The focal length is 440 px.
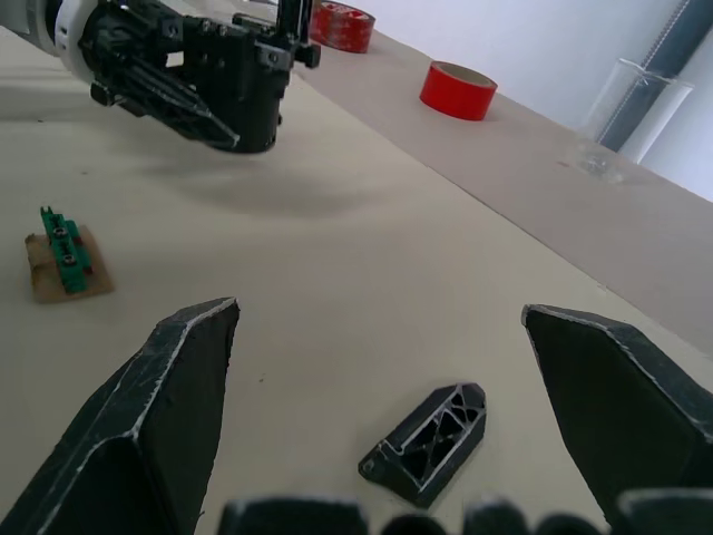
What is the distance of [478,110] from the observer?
1.864 feet

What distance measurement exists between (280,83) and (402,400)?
0.592 ft

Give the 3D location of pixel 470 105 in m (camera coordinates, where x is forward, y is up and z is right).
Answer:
(0.554, 0.202, 0.141)

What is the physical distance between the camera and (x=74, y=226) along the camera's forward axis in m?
0.213

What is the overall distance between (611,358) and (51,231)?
227mm

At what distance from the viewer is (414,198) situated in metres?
0.349

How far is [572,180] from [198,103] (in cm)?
40.9

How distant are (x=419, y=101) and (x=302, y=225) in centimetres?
36.2

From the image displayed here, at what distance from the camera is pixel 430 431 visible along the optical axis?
0.168 meters

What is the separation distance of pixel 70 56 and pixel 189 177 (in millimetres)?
89

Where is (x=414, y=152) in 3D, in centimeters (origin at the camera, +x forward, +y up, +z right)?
(42.6, 10.9, 5.4)

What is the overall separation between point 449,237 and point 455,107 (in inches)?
11.90

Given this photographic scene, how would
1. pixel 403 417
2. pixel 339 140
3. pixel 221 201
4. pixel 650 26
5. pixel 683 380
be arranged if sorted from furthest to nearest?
1. pixel 650 26
2. pixel 339 140
3. pixel 221 201
4. pixel 403 417
5. pixel 683 380

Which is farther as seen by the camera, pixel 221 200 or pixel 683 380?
pixel 221 200

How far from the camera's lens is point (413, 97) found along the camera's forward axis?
1.899ft

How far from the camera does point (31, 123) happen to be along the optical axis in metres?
0.287

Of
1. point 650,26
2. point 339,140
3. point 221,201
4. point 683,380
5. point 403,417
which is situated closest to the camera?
point 683,380

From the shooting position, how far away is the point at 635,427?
0.225 feet

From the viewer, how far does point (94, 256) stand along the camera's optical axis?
21.1 centimetres

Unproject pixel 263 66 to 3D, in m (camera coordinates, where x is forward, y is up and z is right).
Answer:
(0.233, 0.106, -0.051)

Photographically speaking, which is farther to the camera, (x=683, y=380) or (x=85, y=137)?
(x=85, y=137)

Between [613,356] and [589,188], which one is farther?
[589,188]

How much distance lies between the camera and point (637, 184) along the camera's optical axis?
0.537 metres
